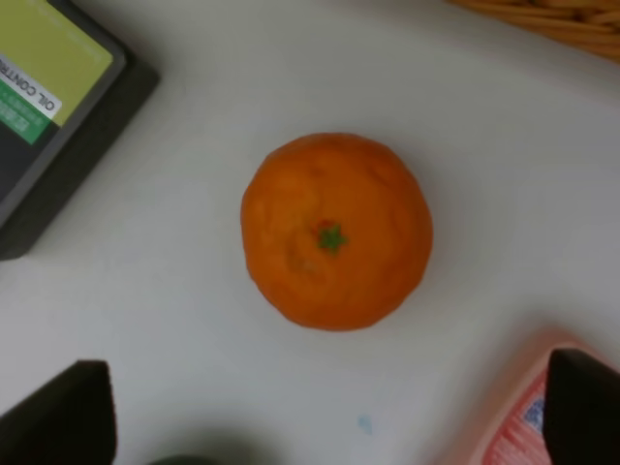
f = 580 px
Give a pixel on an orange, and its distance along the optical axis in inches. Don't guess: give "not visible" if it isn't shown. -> (336, 232), 7.5 in
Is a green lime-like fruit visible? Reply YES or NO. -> NO
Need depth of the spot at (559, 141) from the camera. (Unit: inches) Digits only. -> 9.0
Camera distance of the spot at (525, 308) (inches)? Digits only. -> 9.1
